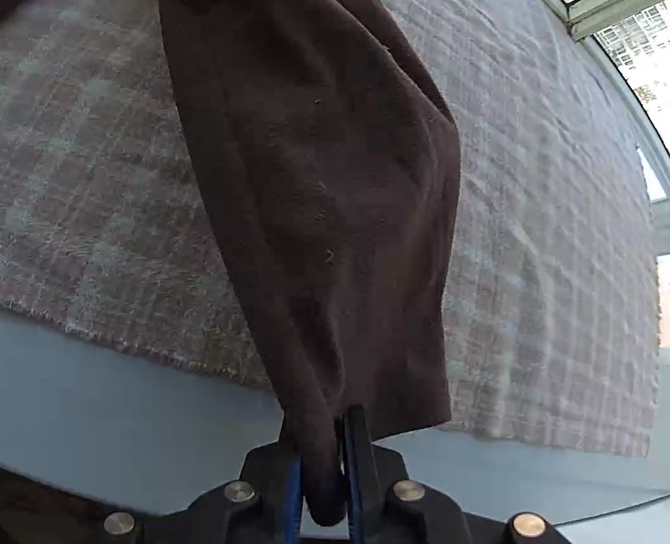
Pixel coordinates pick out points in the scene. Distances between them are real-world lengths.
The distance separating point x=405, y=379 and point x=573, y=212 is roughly 234 mm.
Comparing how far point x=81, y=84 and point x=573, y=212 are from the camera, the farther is point x=573, y=212.
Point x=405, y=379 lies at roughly 152 mm from the camera.
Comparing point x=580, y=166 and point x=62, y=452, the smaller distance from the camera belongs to point x=62, y=452.
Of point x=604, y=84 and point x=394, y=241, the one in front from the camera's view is point x=394, y=241.
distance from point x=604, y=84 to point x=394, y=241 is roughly 584 mm
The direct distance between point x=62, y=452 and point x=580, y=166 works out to 419 mm.
